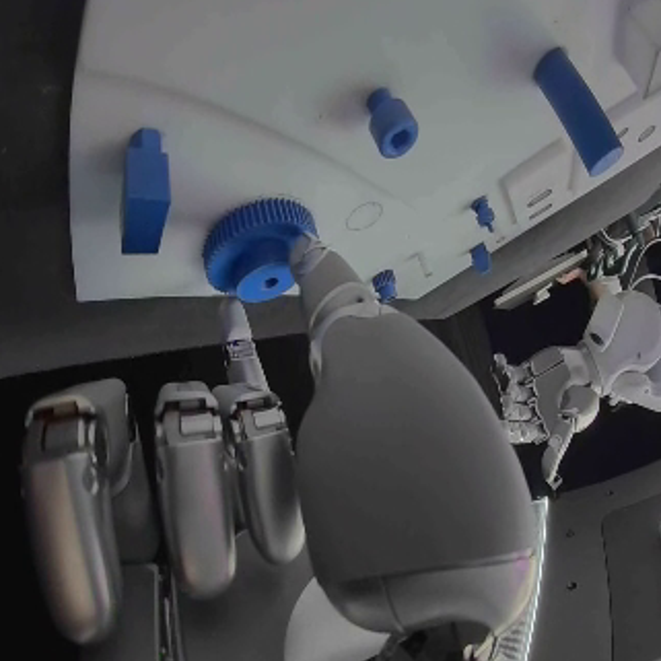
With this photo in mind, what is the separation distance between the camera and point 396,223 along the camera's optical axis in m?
0.18

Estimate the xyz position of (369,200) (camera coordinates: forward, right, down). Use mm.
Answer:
(144, 21, -56)

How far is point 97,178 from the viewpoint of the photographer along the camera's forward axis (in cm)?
6.6

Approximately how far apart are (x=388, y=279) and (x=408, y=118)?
0.18m

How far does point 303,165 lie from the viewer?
0.11 meters

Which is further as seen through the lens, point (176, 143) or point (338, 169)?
point (338, 169)

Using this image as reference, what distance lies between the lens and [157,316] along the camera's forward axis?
16.6 cm

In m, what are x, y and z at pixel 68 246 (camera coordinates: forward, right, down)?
(0.084, -0.111, -0.032)

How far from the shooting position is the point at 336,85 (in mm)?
67

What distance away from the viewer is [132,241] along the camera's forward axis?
66 mm

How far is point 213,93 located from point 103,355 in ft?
0.65

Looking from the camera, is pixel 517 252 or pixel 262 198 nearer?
pixel 262 198

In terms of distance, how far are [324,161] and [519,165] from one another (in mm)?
146

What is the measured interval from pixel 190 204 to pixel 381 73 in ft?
0.26

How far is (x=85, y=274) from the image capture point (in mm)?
97

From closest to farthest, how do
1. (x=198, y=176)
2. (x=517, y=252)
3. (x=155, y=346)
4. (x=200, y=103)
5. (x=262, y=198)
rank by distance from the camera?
(x=200, y=103), (x=198, y=176), (x=262, y=198), (x=155, y=346), (x=517, y=252)

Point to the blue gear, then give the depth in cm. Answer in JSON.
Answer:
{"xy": [254, 252], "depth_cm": 12.3}

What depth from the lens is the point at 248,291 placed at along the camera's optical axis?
13.5 centimetres
